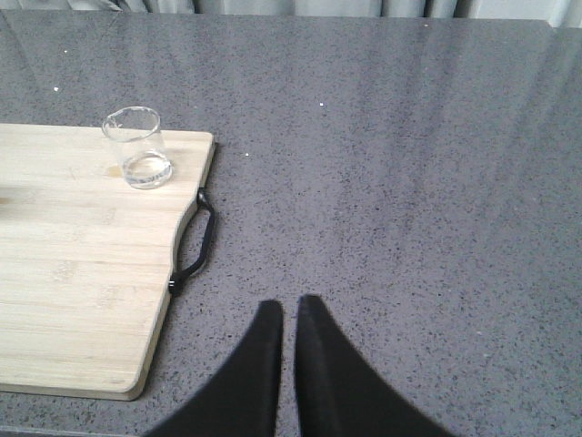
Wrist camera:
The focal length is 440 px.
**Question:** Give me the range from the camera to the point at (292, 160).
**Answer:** 47.1 centimetres

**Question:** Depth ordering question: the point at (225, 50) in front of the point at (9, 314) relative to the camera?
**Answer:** no

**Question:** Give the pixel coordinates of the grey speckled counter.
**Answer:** (409, 181)

